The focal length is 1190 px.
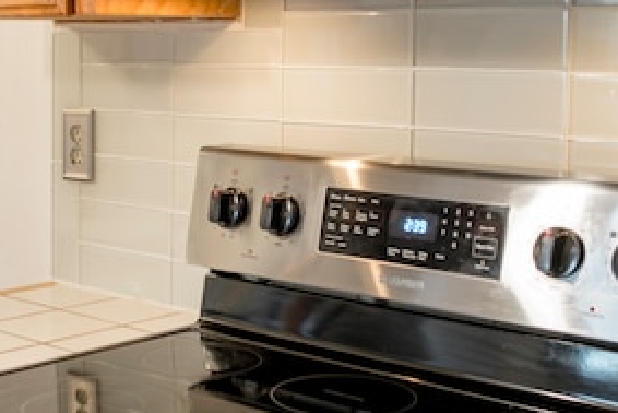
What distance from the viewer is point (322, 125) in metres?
1.58

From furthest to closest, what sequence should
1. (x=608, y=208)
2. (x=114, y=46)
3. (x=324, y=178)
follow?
(x=114, y=46) > (x=324, y=178) > (x=608, y=208)

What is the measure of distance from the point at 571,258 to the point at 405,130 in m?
0.33

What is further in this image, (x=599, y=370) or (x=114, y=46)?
(x=114, y=46)

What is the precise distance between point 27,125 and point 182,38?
42 centimetres

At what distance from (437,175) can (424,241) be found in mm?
76

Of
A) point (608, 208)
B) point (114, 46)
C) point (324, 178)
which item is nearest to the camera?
point (608, 208)

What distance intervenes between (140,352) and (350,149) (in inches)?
14.9

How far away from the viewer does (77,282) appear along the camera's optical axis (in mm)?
1920

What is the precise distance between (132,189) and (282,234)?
41cm

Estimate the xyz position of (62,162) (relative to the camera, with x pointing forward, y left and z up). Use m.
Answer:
(1.92, 0.40, 0.07)

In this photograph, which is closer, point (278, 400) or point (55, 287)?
point (278, 400)

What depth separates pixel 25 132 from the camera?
6.59ft

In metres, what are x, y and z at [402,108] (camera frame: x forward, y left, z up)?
(1.50, -0.12, 0.12)

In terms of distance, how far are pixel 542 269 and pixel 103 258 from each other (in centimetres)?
84

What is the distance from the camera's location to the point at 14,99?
203 centimetres

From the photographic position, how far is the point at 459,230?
1.33 meters

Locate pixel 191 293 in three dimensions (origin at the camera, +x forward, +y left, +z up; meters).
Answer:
(1.75, 0.17, -0.13)

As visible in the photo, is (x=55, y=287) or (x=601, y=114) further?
(x=55, y=287)

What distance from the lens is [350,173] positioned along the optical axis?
143cm

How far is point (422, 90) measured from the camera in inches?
58.0

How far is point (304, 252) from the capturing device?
1469 millimetres

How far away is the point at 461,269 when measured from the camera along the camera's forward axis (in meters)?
1.32
